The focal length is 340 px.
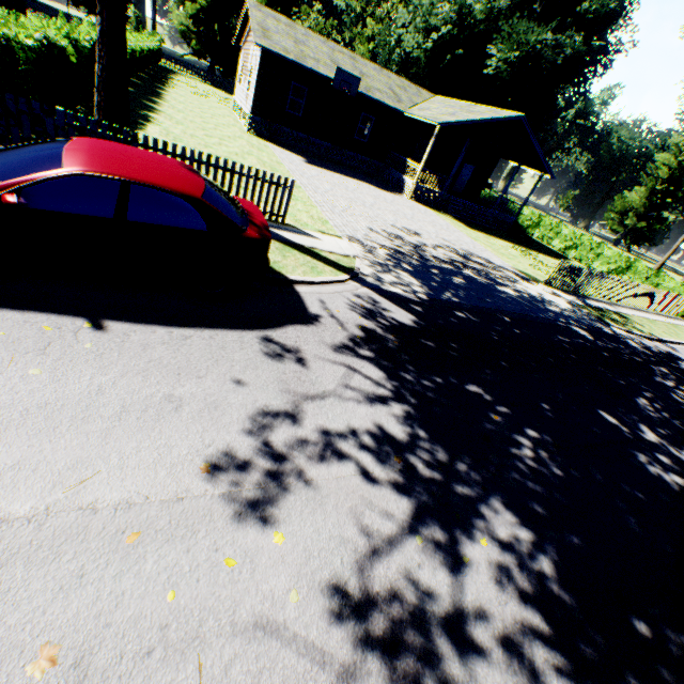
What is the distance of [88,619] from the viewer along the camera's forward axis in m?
2.27

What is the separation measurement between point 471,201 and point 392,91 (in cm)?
982

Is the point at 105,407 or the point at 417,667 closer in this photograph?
the point at 417,667

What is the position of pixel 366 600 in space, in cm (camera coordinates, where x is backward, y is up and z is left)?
(-292, -221, -21)

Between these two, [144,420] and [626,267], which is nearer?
[144,420]

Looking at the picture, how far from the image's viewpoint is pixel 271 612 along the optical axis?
263 cm

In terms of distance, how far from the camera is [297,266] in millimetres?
7734

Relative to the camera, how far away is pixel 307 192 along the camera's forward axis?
47.1 feet

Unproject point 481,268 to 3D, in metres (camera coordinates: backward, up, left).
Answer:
(-14.16, 3.03, -5.77)

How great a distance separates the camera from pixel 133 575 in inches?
99.5

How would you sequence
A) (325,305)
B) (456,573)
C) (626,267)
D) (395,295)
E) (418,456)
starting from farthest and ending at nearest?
(626,267) → (395,295) → (325,305) → (418,456) → (456,573)

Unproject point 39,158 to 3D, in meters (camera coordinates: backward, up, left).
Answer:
(-4.33, 2.32, 3.83)

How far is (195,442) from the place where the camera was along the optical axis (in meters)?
3.54

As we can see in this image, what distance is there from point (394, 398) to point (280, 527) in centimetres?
266

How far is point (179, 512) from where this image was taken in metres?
2.97

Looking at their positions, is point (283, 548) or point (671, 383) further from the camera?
point (671, 383)

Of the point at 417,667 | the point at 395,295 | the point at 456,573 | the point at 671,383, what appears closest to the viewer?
the point at 417,667

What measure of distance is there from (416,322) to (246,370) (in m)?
4.36

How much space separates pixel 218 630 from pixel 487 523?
3.02 meters

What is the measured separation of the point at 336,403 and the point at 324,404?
184 mm

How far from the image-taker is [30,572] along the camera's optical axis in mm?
2355

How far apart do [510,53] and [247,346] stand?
1608 inches

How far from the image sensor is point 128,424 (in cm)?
346
